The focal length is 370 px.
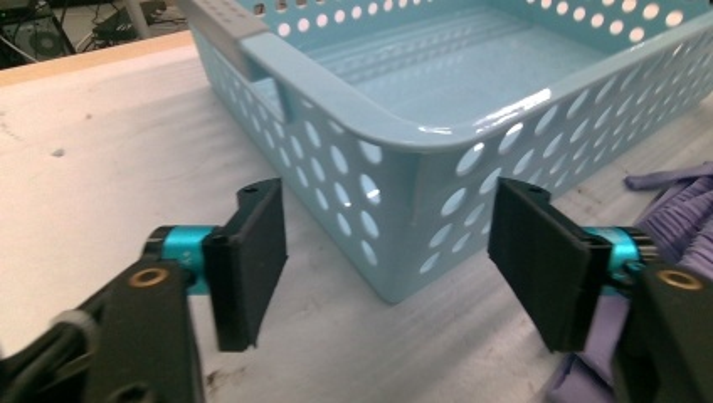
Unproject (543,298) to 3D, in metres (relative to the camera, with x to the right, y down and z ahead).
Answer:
(0.042, 0.022, 0.082)

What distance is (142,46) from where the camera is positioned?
0.28 metres

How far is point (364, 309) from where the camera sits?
134 millimetres

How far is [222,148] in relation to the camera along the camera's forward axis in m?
0.20

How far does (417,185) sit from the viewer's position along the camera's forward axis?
7.4 centimetres

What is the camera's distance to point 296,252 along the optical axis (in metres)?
0.15

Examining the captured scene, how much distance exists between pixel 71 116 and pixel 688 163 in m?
0.35

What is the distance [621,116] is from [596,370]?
107 millimetres

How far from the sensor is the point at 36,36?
3.739 ft

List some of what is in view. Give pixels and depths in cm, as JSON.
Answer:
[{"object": "pale blue basket", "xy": [402, 135], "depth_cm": 6.3}]

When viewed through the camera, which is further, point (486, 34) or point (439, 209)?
point (486, 34)

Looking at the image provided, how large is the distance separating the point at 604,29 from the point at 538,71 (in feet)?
0.22

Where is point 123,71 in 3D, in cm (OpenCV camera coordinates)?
(-16.0, -8.9, 24.8)

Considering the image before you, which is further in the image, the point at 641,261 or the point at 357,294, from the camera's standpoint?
the point at 357,294

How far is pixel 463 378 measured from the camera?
0.12 meters

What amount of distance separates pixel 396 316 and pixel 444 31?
0.833 feet

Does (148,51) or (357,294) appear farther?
(148,51)

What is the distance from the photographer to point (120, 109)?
0.22 m
